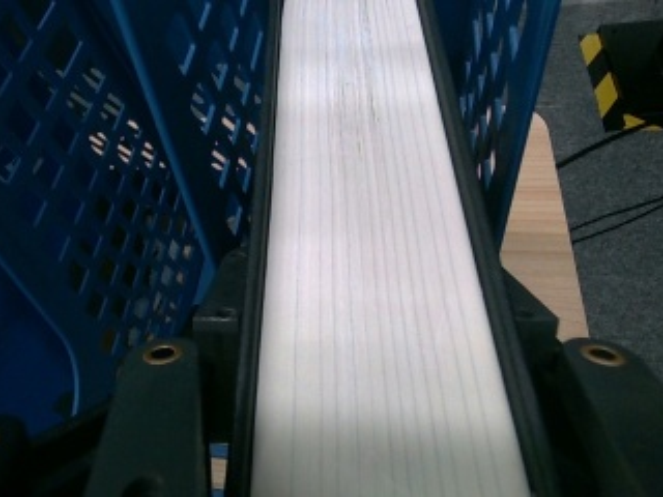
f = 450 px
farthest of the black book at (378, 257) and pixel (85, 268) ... pixel (85, 268)
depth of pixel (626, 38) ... 115.7 cm
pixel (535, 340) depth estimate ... 7.7 cm
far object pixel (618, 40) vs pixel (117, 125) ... pixel (618, 40)
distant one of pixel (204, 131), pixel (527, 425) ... pixel (204, 131)
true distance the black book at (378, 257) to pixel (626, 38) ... 141.1 cm
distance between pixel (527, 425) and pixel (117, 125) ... 22.1 cm
